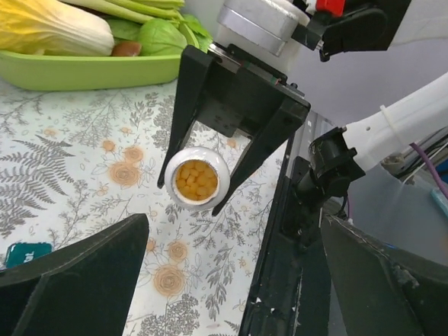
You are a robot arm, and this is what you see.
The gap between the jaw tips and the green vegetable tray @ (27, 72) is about 431 mm.
